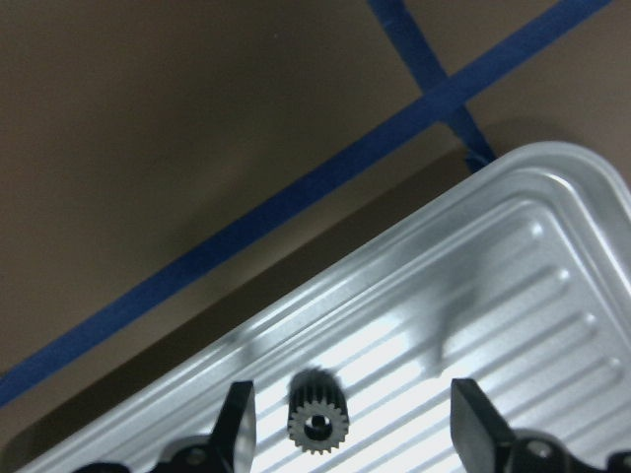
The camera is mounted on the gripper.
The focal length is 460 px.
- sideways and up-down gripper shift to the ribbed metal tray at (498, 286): right by 5 centimeters, then up by 4 centimeters
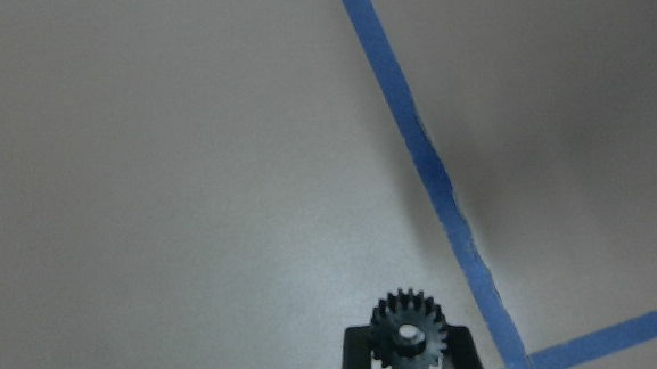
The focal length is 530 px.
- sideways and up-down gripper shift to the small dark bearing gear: right by 0 centimeters, then up by 1 centimeter
